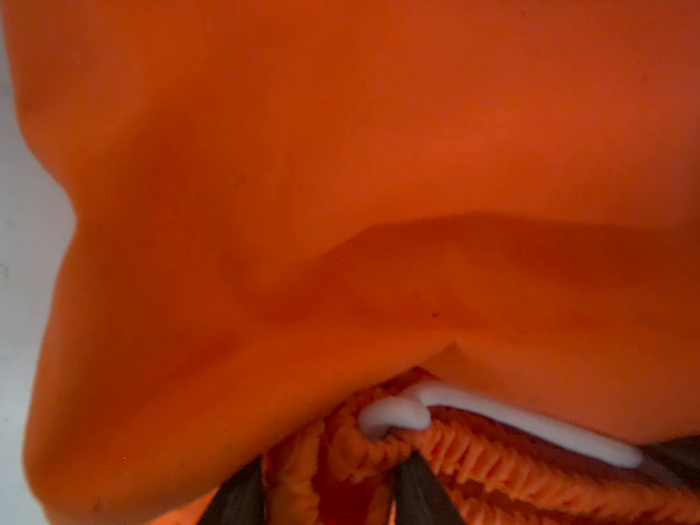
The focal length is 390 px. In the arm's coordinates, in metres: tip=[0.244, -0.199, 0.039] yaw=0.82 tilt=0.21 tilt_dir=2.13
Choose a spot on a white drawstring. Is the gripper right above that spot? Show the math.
White drawstring: at (403, 410)
Spot straight below the gripper: (333, 470)
Error right in the picture ≈ 0.016 m
Error up in the picture ≈ 0.018 m
Picture right, in the arm's axes = (cos(yaw), sin(yaw)) = (cos(0.82), sin(0.82)) = (0.682, 0.731)
Picture up, in the arm's axes = (-sin(yaw), cos(yaw)) = (-0.731, 0.682)
Move = error right * picture right + error up * picture up = 0.016 * (0.682, 0.731) + 0.018 * (-0.731, 0.682) = (-0.002, 0.024) m
Target = tip + move = (0.244, -0.199) + (-0.002, 0.024) = (0.242, -0.175) m
Length of the move = sqrt((-0.002)^2 + 0.024^2) = 0.024 m
Lined up (within 0.02 m)? 0.024 >= 0.02, so no
